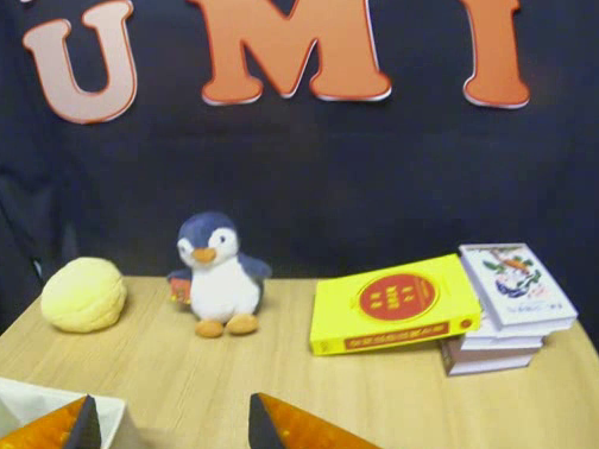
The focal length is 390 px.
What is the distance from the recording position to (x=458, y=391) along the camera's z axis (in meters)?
0.51

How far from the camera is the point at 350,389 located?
0.53m

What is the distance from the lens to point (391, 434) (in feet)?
1.46

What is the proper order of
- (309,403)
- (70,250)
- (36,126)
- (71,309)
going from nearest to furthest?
(309,403) → (71,309) → (36,126) → (70,250)

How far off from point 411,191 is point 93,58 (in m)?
0.76

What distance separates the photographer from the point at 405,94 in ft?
2.30

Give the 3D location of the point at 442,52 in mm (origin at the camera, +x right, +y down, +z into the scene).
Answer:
(309, -370, 657)

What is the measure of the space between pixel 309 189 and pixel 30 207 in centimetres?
79.6

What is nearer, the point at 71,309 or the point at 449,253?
the point at 71,309

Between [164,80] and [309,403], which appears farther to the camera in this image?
[164,80]

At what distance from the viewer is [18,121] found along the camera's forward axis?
80.3 cm

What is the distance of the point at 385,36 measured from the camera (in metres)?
0.65

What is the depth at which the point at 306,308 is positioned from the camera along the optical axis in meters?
0.71

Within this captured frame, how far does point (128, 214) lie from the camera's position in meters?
0.91

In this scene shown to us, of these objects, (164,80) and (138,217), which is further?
(138,217)

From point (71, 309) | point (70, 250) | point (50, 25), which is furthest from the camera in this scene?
point (70, 250)

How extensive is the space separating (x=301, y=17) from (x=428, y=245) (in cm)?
58.1

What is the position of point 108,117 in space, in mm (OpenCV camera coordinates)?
(-419, -294, 787)

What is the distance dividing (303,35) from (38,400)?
0.78m

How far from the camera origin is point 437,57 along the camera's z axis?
0.66 meters

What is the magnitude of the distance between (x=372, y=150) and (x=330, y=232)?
8.70 inches

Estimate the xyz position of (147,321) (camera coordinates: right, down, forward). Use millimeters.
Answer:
(-274, 209, 664)

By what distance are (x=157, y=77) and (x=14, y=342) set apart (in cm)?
69.8
